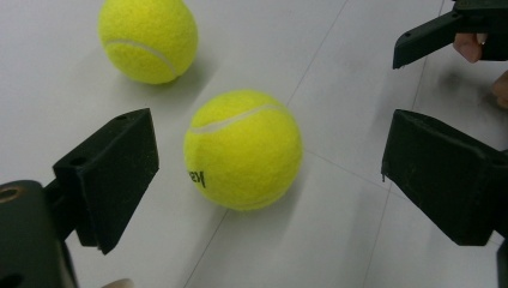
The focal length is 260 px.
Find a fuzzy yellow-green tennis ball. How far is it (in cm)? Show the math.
Pixel: (146, 27)
Edge pixels: (101, 42), (197, 42)
Span in pixels = 197 - 101 = 96 px
Real span ≈ 6.2 cm
Distance from the camera = focal length * real span / span in pixels = 260 * 6.2 / 96 = 16.8 cm
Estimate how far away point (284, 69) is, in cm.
22.7
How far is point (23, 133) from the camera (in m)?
0.179
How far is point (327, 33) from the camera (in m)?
0.253
